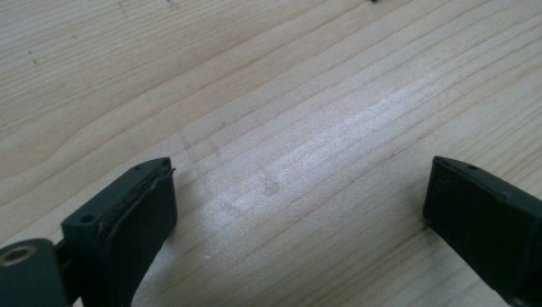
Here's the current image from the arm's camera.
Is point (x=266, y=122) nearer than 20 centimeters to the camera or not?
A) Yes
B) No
A
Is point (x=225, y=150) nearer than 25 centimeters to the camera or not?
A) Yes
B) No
A
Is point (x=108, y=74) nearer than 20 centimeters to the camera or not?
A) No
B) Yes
B
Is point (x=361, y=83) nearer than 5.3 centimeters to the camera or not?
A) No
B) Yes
A
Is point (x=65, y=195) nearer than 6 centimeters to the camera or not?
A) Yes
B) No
B
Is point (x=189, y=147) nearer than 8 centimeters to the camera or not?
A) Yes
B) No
B
